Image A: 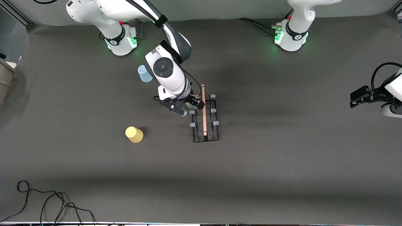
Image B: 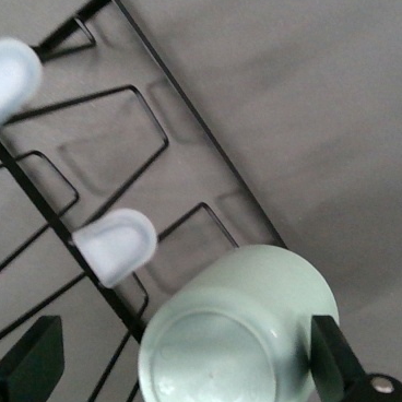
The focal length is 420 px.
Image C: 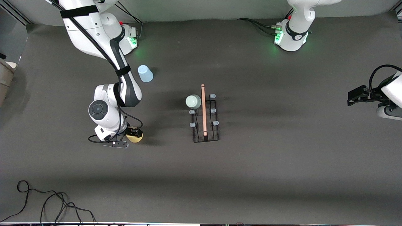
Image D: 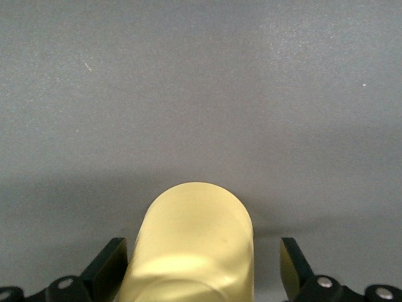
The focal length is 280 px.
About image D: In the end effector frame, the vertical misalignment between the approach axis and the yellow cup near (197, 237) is 2.6cm up.
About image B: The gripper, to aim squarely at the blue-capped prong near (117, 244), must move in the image up.
